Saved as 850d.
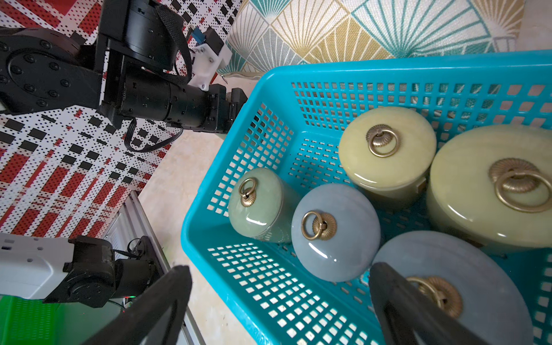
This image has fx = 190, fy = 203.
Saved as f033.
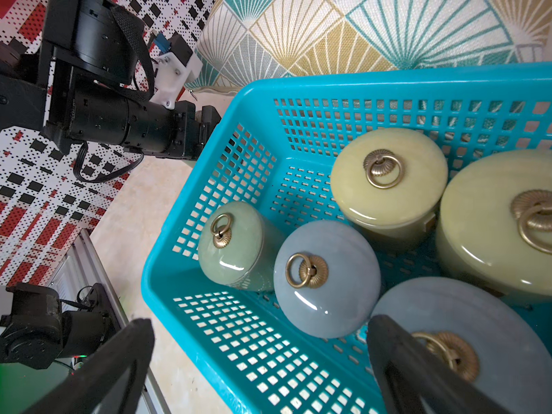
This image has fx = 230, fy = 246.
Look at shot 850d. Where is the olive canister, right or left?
right
